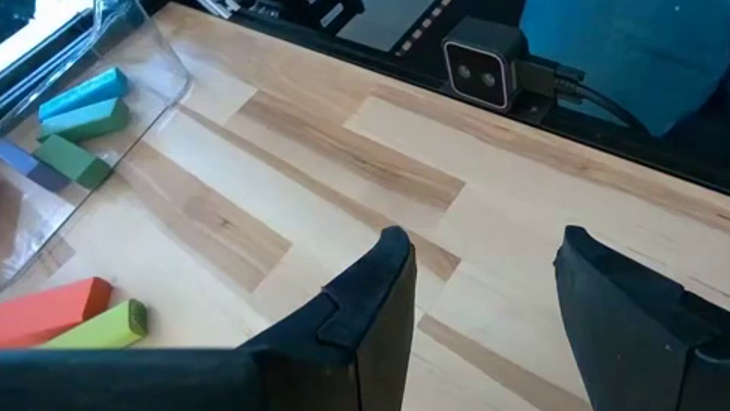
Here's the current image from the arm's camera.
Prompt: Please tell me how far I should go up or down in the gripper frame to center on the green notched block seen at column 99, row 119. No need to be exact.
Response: down 4 cm

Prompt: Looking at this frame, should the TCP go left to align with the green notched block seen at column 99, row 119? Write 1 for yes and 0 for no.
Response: 1

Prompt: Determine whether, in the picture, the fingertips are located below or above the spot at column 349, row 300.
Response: above

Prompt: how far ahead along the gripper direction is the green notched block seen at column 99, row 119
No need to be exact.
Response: ~30 cm

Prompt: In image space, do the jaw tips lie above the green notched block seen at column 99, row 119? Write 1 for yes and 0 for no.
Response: 0

